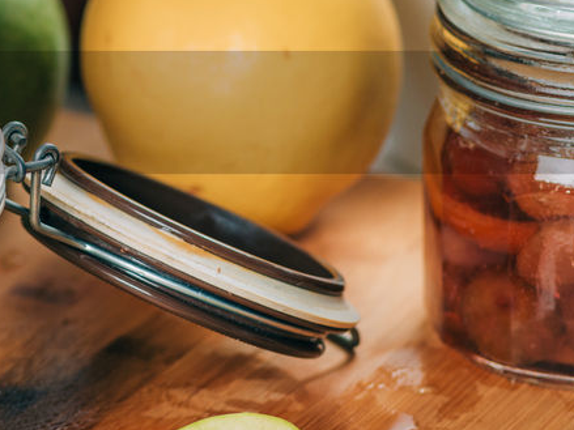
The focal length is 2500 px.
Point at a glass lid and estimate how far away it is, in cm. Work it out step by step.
Pixel: (186, 255)
Edges: (25, 181), (357, 339)
Size in pixels = √((357 − 25)² + (339 − 181)²) = 368 px
True size ≈ 9.3 cm
Depth = focal length × true size / size in pixels = 2500 × 9.3 / 368 = 63.2 cm
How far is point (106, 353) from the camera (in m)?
0.688
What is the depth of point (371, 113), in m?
0.734
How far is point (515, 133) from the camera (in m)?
0.649
